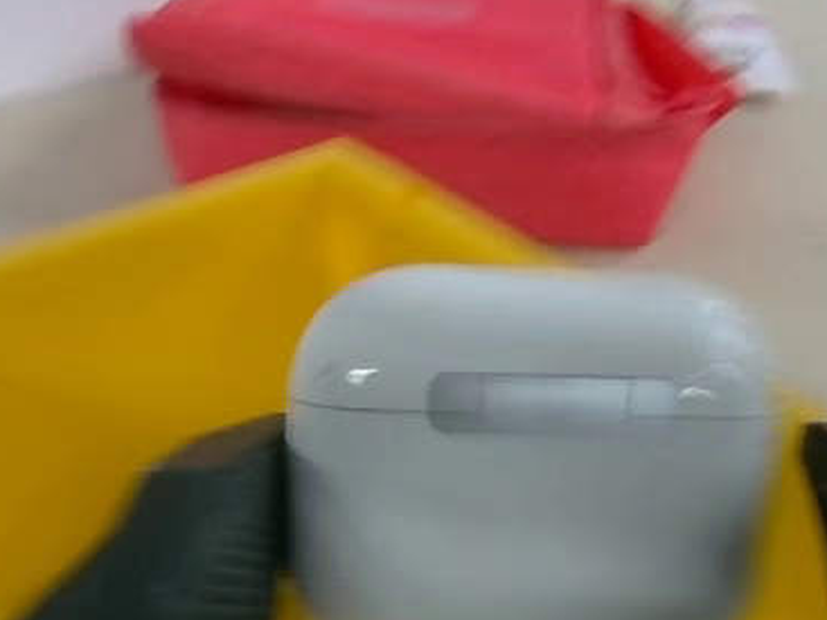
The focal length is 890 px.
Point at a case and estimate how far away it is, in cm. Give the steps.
Location: (528, 467)
Endpoints: (291, 474), (771, 474)
Size in the image = 771 - 291 = 480 px
Physical size ≈ 4.9 cm
Distance from the camera = focal length · physical size / size in the image = 890 · 4.9 / 480 = 9.1 cm
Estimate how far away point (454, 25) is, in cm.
38.1
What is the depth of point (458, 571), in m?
0.090
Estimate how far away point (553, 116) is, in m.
0.312
